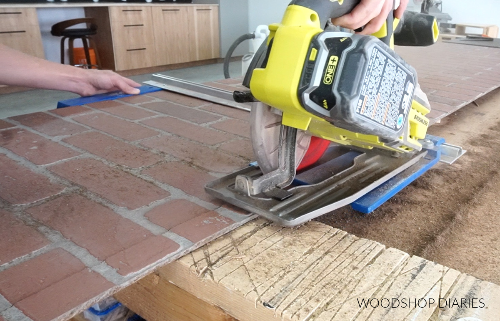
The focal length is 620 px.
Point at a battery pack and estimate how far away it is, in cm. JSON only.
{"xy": [358, 84], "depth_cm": 57.2}
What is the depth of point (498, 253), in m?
0.629
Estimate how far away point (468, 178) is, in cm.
80.3
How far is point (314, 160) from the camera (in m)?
0.786
